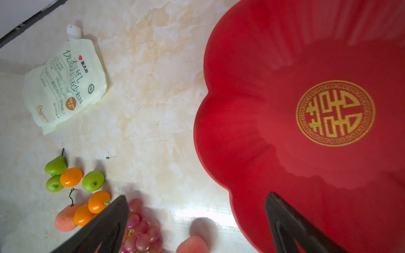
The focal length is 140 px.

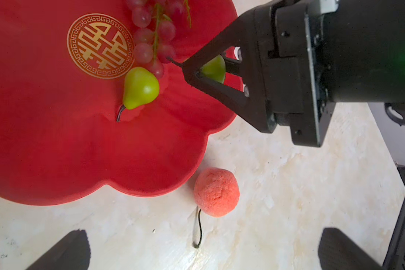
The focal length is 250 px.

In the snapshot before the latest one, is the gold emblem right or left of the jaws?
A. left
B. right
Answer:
B
